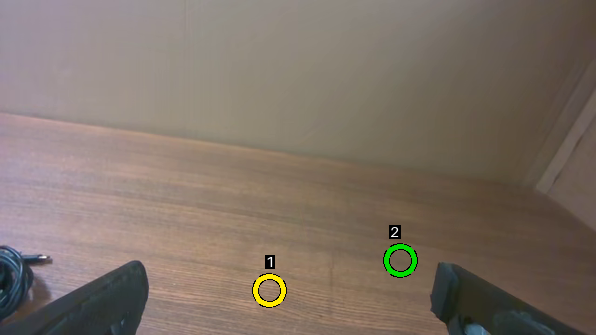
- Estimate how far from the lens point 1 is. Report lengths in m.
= 0.312
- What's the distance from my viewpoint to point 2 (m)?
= 0.382
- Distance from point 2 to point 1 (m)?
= 0.176
